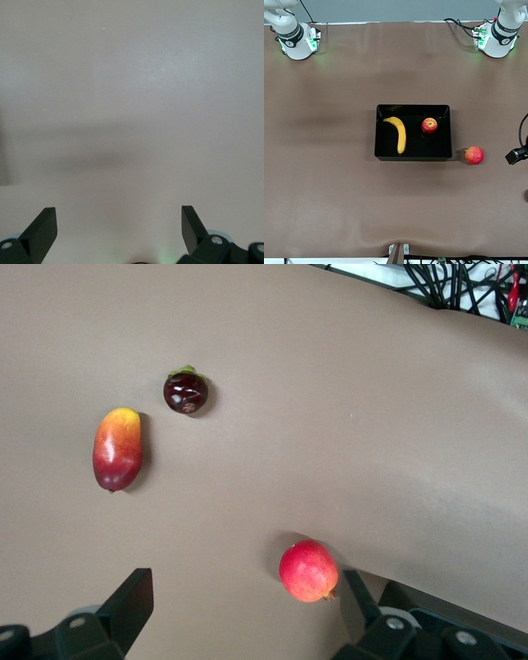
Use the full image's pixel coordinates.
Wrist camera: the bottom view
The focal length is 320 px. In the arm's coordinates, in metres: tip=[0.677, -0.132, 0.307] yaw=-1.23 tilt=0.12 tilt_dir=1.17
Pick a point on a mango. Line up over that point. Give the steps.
Mango: at (117, 448)
Where the gripper would land: (279, 505)
Error right in the image ≈ -0.219 m
Error up in the image ≈ 0.088 m
Image right, in the arm's axes = (cos(yaw), sin(yaw)) = (cos(-1.23), sin(-1.23)) = (0.334, -0.942)
Image up, in the arm's axes = (-sin(yaw), cos(yaw)) = (0.942, 0.334)
Move = error right * image right + error up * image up = -0.219 * (0.334, -0.942) + 0.088 * (0.942, 0.334) = (0.010, 0.236) m
Target = tip + move = (0.677, -0.132) + (0.010, 0.236) = (0.687, 0.104) m
Distance to move = sqrt(0.010^2 + 0.236^2) = 0.236 m
Lined up before moving (within 0.02 m)? 0.236 >= 0.02, so no
